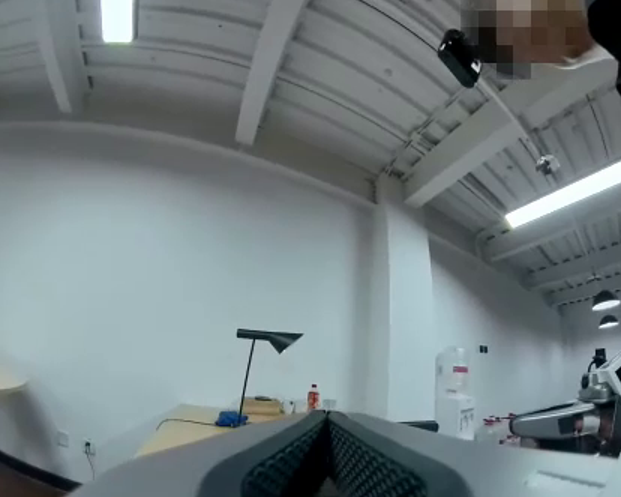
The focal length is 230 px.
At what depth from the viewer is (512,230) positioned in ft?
8.821

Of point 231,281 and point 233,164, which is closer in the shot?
point 231,281

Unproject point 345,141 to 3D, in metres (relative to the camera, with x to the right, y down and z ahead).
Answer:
(0.323, -1.026, 2.108)

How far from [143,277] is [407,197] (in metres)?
2.361

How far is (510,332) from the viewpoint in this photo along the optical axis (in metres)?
2.658

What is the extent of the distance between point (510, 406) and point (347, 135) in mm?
4302

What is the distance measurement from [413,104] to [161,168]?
205.7 centimetres

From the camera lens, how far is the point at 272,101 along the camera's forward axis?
1830 mm

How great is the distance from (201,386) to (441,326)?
2.316 m

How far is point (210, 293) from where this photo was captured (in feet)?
4.639

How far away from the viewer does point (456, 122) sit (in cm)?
168.1

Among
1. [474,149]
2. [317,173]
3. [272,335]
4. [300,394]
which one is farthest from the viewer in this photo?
[317,173]

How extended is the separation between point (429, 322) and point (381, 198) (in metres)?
1.252

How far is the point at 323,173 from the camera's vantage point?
2.115 m

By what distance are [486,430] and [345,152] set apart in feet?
11.231

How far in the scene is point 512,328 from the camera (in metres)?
2.711

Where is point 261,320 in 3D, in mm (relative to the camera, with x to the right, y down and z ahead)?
(-341, 486, 1466)

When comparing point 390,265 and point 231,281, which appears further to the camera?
point 390,265

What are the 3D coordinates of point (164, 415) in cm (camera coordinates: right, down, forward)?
(-92.0, 95.7, 99.0)

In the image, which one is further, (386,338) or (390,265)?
(390,265)

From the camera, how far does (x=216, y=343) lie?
129.8 cm

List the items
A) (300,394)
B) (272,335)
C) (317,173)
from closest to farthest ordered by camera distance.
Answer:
(272,335)
(300,394)
(317,173)

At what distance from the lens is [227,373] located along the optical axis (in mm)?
1242
